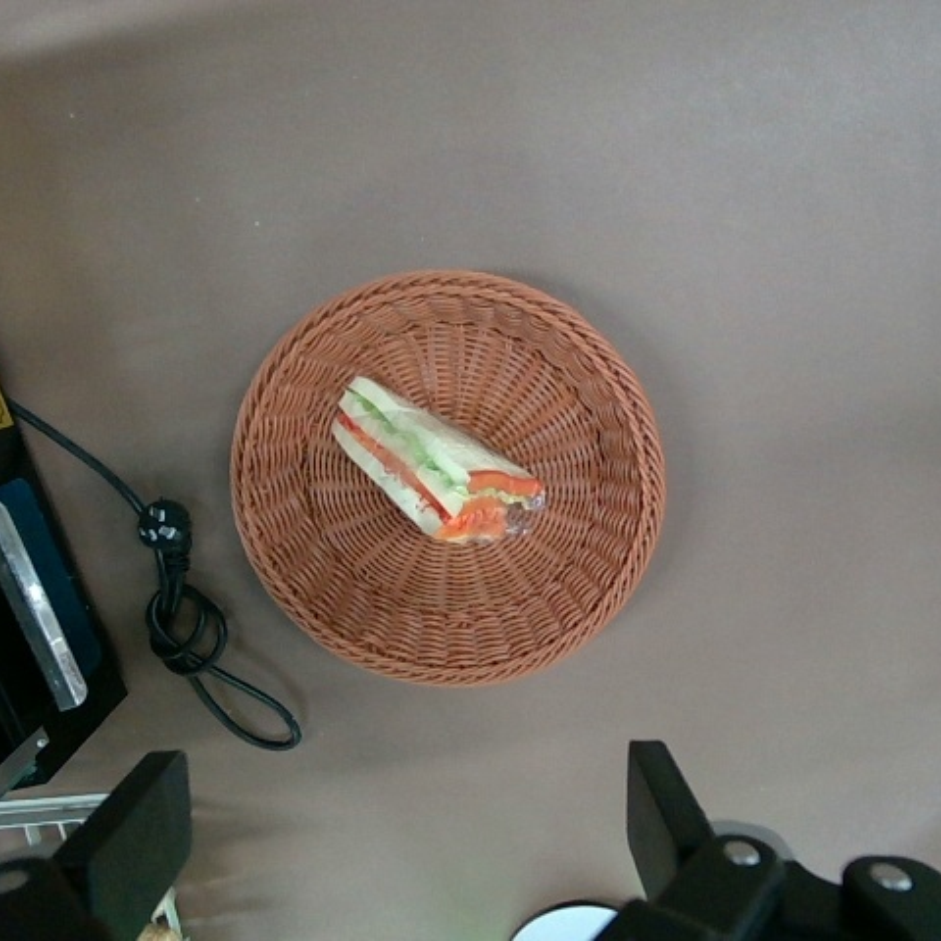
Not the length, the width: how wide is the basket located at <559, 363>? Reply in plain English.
The basket located at <559, 363> measures 29.3 cm across.

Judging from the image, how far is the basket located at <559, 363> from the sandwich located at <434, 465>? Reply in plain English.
Between the basket located at <559, 363> and the sandwich located at <434, 465>, the distance is 12.8 cm.

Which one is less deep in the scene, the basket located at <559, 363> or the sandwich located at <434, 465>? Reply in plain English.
Of the basket located at <559, 363> and the sandwich located at <434, 465>, the lower depth value goes to the sandwich.

